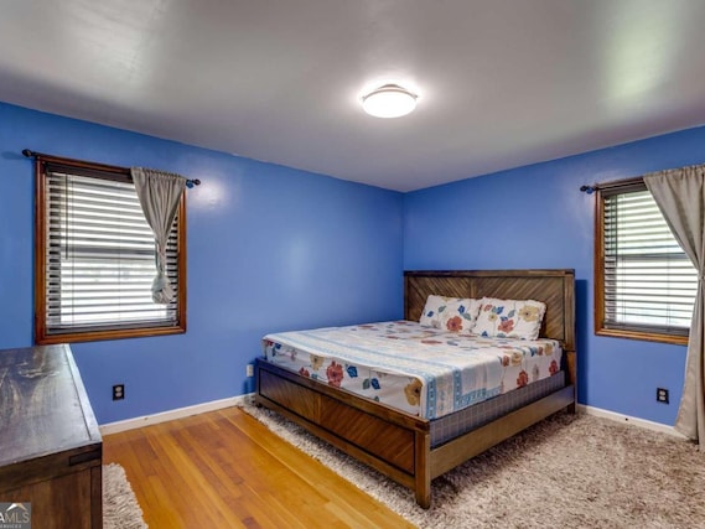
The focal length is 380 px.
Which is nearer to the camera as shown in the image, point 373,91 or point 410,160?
point 373,91

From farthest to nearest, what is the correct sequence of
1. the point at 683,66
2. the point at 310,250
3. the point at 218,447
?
1. the point at 310,250
2. the point at 218,447
3. the point at 683,66

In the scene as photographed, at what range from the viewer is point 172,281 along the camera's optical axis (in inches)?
127

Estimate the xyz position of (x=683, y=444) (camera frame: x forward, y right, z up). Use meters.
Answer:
(2.79, 2.41, -1.31)

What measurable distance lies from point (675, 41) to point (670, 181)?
1.51 metres

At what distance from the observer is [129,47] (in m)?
1.87

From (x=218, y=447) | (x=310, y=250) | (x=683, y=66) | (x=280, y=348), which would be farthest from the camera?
(x=310, y=250)

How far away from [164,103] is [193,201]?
975mm

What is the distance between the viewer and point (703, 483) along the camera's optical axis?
7.51 feet

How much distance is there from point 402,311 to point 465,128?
277cm

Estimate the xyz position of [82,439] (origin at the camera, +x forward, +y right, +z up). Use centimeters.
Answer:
(97, -70, -45)

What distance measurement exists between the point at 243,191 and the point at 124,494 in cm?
253

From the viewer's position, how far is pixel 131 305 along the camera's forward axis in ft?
10.0

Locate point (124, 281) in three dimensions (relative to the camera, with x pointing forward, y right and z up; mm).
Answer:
(3027, -1841, -141)

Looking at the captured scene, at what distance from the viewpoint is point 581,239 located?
3.51m

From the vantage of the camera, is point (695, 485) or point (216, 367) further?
point (216, 367)

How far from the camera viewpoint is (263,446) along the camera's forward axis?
2742 mm

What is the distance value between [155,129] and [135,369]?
1914 millimetres

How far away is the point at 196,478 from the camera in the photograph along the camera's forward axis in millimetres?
2309

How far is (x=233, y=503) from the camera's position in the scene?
6.82 ft

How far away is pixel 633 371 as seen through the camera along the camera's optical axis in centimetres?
318

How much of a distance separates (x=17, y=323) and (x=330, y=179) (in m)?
3.06

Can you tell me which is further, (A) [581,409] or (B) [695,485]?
(A) [581,409]
